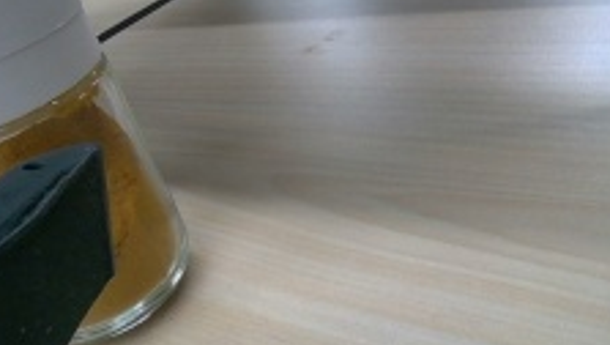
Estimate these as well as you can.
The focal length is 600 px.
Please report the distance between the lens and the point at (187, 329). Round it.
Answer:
Looking through the camera, the point at (187, 329) is about 0.20 meters away.
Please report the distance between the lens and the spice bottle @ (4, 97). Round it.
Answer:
Looking through the camera, the spice bottle @ (4, 97) is about 0.15 meters away.
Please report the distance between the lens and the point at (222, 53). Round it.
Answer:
Looking through the camera, the point at (222, 53) is about 0.41 meters away.
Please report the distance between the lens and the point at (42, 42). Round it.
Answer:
Looking through the camera, the point at (42, 42) is about 0.15 meters away.
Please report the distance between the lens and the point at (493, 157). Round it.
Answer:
Looking through the camera, the point at (493, 157) is about 0.23 meters away.
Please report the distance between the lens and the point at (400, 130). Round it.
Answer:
Looking through the camera, the point at (400, 130) is about 0.27 meters away.
